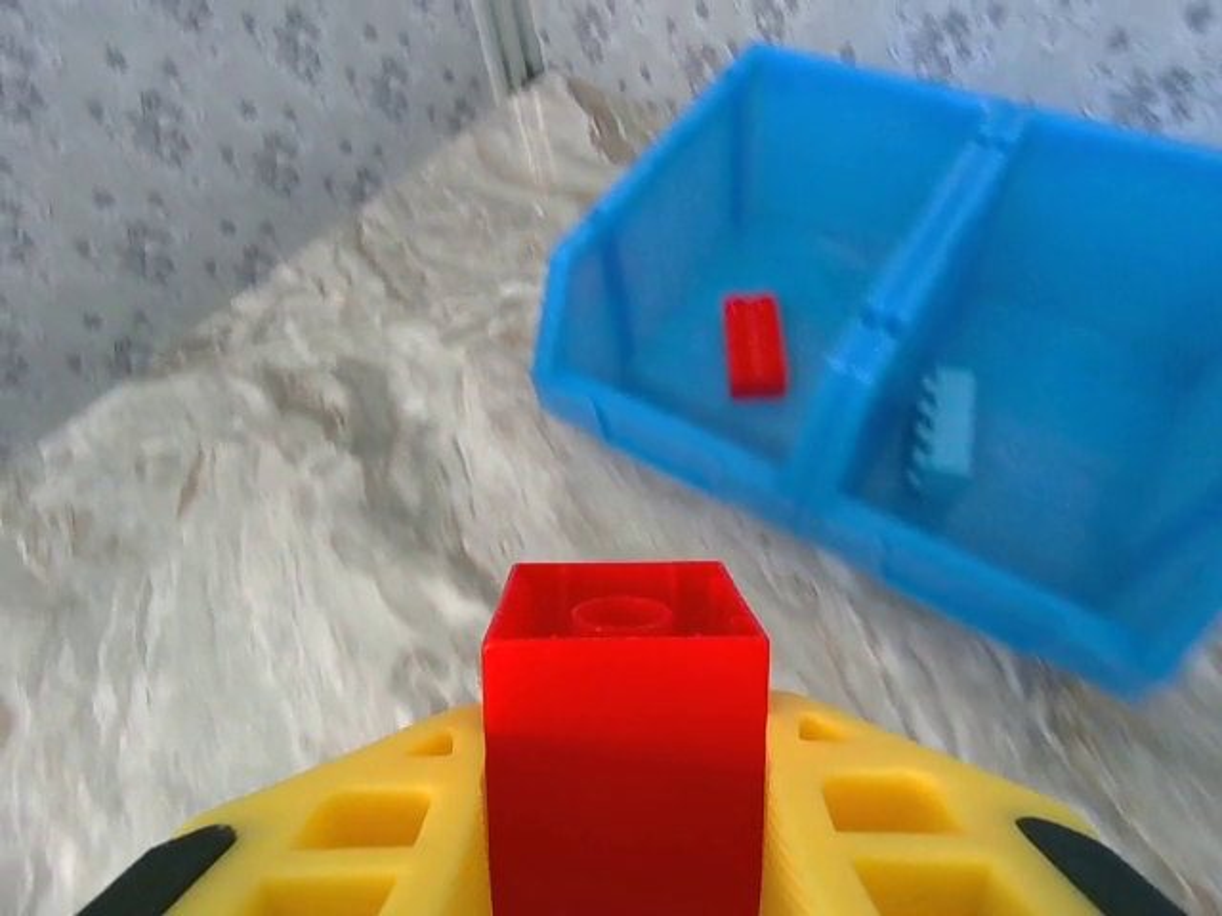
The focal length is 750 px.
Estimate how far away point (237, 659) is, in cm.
38.1
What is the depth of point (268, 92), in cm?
53.4
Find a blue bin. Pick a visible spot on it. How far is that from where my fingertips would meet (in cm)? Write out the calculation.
Where the fingertips would meet: pixel (622, 741), depth: about 9.3 cm
Blue bin: pixel (927, 228), depth: about 33.7 cm
Forward = object depth - fingertip depth = 33.7 - 9.3 = 24.4 cm
Right of the fingertips: about 14.1 cm
Down from the fingertips: about -14.0 cm
Straight-line distance = sqrt(forward^2 + right^2 + down^2) = sqrt(24.4^2 + 14.1^2 + (-14.0)^2) = 31.5 cm
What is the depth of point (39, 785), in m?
0.36
